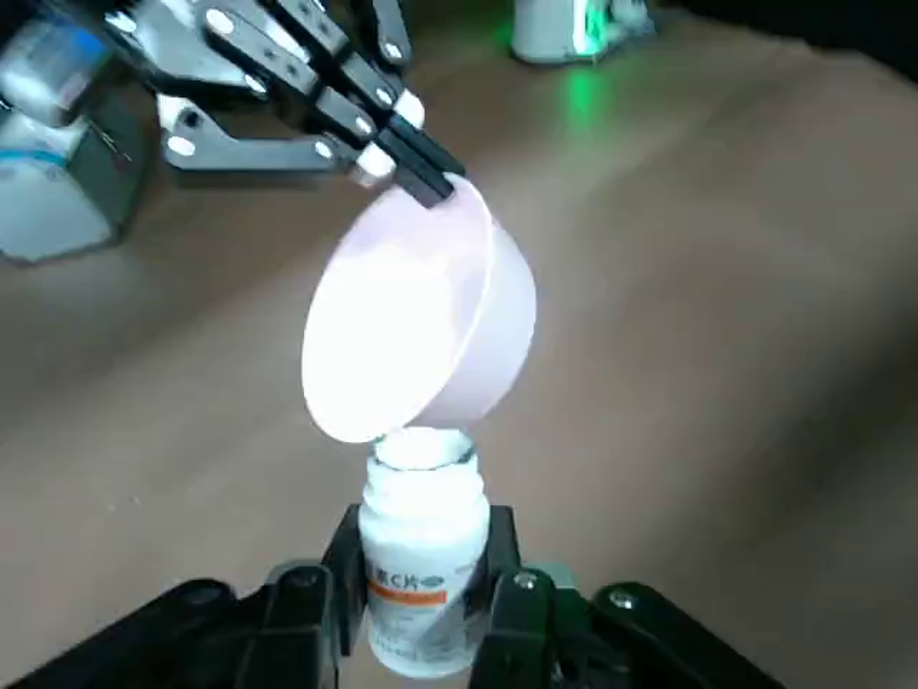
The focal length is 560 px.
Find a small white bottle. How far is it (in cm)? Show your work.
Pixel: (425, 510)
Opposite edges: (365, 553), (482, 553)
Size in pixels = 482 - 365 = 117 px
True size: about 2.7 cm
Distance from the camera = focal length * true size / size in pixels = 560 * 2.7 / 117 = 12.9 cm
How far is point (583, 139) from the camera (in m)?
0.727
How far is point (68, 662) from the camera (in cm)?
8.6
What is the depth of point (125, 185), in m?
0.830
